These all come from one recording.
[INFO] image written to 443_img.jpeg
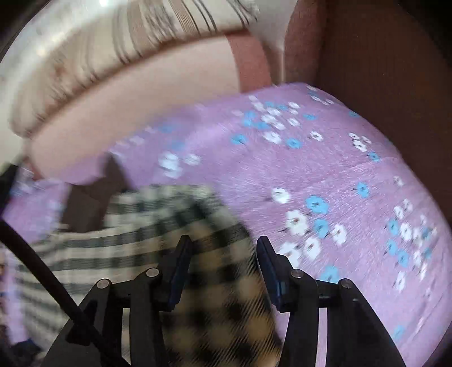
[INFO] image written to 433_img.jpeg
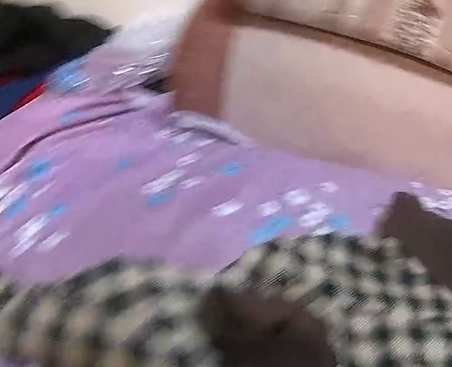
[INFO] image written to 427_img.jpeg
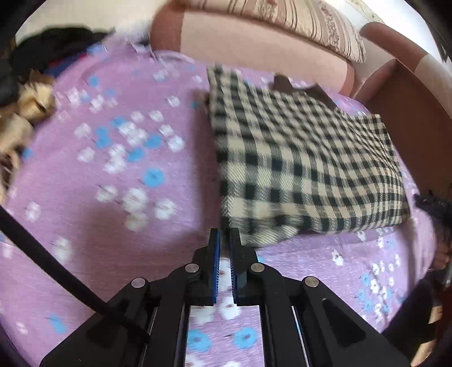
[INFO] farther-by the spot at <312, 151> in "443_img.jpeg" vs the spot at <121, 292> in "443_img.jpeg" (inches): 5.9
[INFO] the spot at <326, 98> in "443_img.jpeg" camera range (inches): 12.3
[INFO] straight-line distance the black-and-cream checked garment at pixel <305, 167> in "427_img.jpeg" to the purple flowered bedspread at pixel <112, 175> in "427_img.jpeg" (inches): 8.4
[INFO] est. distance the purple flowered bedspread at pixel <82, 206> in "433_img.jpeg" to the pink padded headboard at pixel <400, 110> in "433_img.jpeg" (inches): 16.1
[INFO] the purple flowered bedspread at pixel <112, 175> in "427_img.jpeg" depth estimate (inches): 6.5
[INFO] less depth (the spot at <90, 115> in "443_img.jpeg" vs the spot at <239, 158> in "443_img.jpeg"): spot at <239, 158> in "443_img.jpeg"
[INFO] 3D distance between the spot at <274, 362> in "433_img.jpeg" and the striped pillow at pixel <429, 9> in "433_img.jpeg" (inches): 18.3
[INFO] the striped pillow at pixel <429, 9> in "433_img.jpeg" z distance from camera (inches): 15.8
